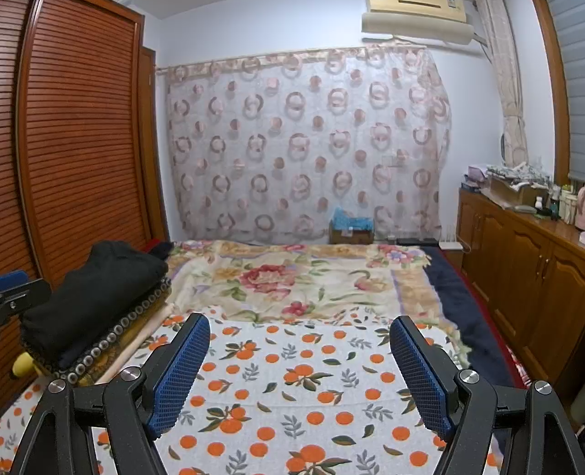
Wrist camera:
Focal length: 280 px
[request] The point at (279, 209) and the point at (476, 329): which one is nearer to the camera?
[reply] the point at (476, 329)
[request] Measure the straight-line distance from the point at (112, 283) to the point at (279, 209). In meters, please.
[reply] 1.85m
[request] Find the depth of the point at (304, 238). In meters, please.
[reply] 2.25m
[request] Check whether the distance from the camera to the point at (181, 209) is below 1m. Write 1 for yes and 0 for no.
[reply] 0
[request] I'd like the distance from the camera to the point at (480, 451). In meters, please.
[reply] 0.04m
